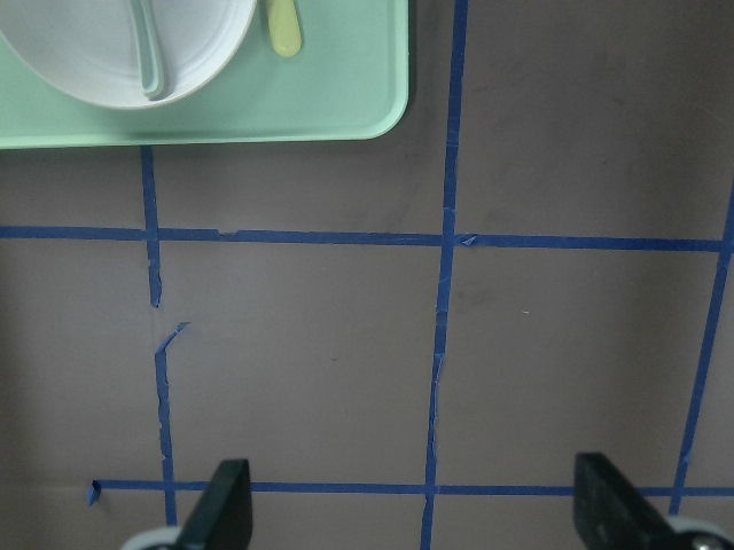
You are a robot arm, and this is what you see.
### Does the plate at (80, 45) lie closer than 600 millimeters to the tips of the claw? (Y/N)
Y

